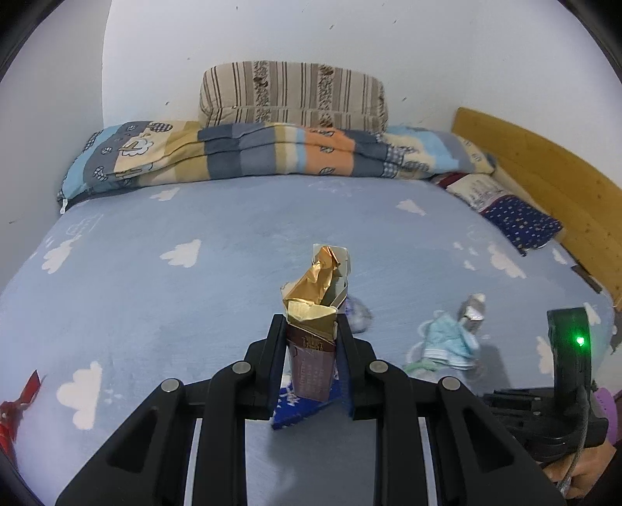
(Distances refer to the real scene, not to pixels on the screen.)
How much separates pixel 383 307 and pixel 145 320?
1.111ft

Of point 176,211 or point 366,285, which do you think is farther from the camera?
point 176,211

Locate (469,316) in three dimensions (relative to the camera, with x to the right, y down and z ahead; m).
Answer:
(0.224, 0.080, 0.276)

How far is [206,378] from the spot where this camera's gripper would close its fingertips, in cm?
17.2

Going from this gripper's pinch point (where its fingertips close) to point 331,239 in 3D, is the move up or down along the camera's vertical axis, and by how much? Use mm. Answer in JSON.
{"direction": "up", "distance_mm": 73}

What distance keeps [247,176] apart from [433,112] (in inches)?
44.75

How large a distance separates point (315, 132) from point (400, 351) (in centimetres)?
69.4

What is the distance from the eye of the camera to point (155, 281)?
32.0 centimetres

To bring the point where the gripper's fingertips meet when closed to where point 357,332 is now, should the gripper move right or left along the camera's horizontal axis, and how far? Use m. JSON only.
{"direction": "right", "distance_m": 0.059}

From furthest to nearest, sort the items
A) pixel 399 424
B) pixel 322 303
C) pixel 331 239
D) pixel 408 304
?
pixel 331 239, pixel 408 304, pixel 322 303, pixel 399 424

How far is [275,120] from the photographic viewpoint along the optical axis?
801 mm

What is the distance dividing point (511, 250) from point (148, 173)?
113.4 centimetres

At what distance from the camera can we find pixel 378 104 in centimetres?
82.8

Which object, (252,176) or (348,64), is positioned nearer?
(252,176)

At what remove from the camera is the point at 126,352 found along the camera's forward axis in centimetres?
21.8

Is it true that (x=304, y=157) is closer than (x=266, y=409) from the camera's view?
No

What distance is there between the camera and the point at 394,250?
45.3 cm

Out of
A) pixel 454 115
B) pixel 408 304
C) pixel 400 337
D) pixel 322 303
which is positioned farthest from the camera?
pixel 454 115

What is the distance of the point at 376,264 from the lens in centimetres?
40.9

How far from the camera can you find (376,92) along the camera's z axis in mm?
819

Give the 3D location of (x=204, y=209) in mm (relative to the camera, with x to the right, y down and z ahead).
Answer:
(-251, -118, 517)

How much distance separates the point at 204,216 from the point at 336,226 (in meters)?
0.29

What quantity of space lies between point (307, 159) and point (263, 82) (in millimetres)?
404

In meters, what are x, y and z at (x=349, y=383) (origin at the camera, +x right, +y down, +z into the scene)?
(0.013, 0.042, 0.073)

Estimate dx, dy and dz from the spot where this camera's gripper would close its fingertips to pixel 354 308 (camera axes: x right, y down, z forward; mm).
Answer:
(55, 26, 156)

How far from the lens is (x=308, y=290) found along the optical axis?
0.355 feet

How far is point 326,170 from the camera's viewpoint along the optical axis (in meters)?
0.74
